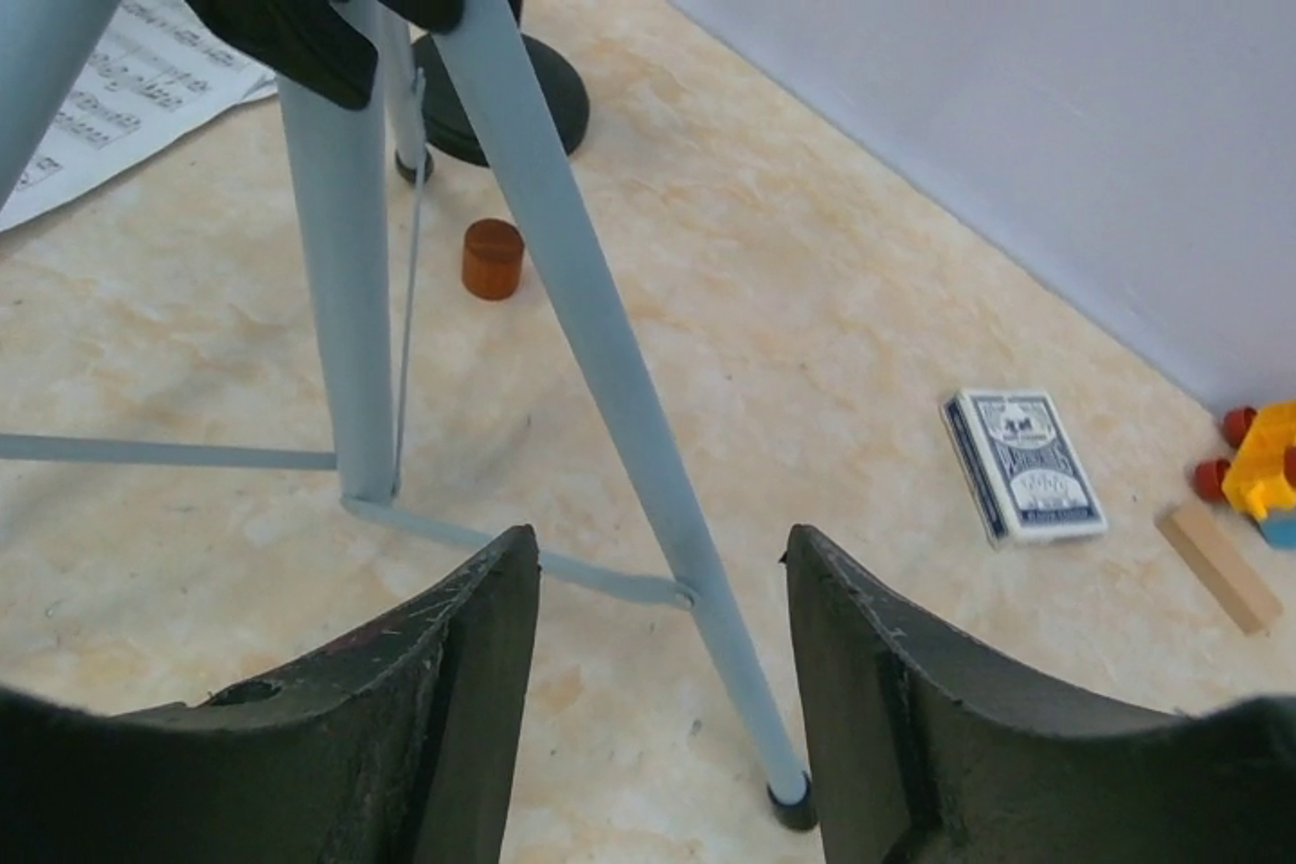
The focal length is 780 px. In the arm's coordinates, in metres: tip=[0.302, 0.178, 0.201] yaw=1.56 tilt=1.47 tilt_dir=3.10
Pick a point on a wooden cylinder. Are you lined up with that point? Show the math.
Wooden cylinder: pixel (495, 243)
Going straight down, the gripper lands at: (531, 755)
Offset right in the image ~ -0.047 m
Offset up in the image ~ 0.224 m
Image right, in the arm's axes = (cos(yaw), sin(yaw)) = (cos(1.56), sin(1.56)) = (0.011, 1.000)
Image up, in the arm's axes = (-sin(yaw), cos(yaw)) = (-1.000, 0.011)
Move = offset right * image right + offset up * image up = -0.047 * (0.011, 1.000) + 0.224 * (-1.000, 0.011) = (-0.225, -0.045) m
New position = tip + move = (0.302, 0.178) + (-0.225, -0.045) = (0.077, 0.133) m
Length of the move = sqrt((-0.225)**2 + (-0.045)**2) = 0.229 m
Lined up (within 0.02 m)? 0.229 >= 0.02, so no
